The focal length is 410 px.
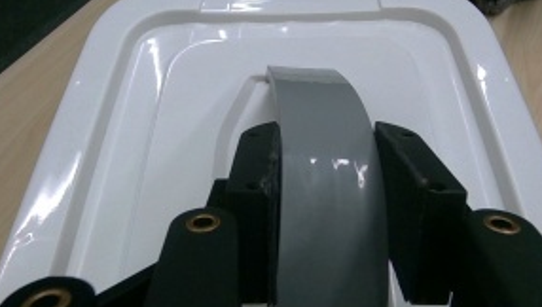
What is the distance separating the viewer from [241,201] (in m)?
0.072

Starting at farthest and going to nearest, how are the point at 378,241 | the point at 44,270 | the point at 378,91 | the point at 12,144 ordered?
1. the point at 12,144
2. the point at 378,91
3. the point at 44,270
4. the point at 378,241

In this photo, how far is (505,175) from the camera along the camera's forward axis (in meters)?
0.114

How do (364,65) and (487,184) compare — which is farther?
(364,65)

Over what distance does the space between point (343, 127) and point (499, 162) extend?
6.0cm

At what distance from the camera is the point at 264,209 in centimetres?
7.3

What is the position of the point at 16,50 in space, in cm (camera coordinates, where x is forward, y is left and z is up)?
(166.4, 101.8, 41.6)

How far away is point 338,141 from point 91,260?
0.078 metres

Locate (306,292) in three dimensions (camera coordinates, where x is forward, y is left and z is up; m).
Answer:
(0.073, -0.006, -0.024)

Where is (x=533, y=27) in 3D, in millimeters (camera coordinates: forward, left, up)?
(403, -271, 130)

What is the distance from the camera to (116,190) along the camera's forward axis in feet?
0.440

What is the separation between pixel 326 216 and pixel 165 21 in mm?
132

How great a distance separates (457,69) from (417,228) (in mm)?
105

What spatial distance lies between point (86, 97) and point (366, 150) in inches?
4.21

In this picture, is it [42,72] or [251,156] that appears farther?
[42,72]

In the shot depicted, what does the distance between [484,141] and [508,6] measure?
1.239 ft

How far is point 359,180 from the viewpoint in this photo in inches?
3.20

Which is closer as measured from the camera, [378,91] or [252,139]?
[252,139]

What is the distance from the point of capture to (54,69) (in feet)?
1.544

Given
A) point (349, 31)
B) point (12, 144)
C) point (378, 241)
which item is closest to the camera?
point (378, 241)

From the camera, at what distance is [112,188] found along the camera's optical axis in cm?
13.4

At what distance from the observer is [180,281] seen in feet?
0.186

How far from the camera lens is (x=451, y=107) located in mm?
139
